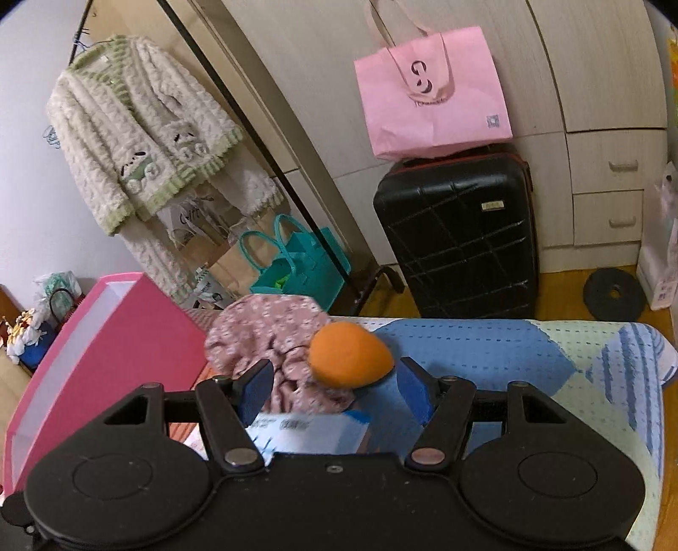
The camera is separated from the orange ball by 175 mm.
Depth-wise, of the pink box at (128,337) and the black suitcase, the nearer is the pink box.
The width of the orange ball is 44 mm.
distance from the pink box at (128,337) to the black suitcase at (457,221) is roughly 624 mm
